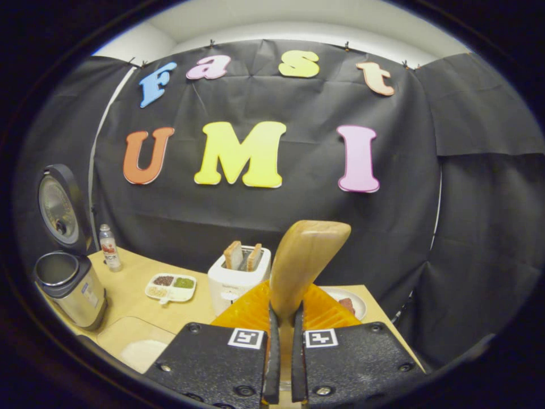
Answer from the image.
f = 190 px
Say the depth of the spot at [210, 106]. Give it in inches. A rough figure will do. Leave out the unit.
26
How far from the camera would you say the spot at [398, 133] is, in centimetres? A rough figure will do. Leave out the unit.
61
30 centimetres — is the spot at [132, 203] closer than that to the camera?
no
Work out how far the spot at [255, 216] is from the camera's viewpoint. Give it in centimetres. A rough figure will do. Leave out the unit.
68
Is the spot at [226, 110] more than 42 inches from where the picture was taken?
no
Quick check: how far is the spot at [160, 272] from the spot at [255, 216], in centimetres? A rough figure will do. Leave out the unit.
44
